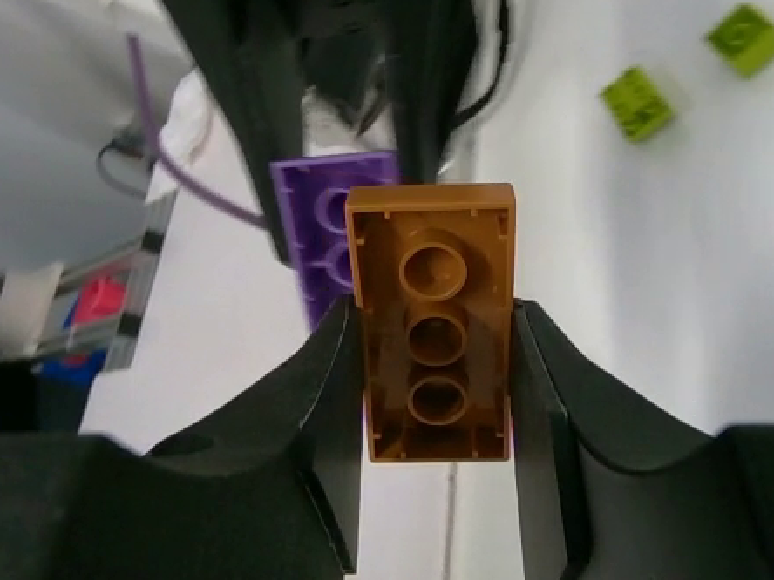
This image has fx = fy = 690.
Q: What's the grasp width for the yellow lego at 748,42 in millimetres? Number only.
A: 36
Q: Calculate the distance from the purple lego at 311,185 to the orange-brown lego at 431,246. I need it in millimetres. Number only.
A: 70
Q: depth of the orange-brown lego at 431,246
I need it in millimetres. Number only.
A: 125
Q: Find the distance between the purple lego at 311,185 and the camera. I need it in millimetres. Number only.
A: 185
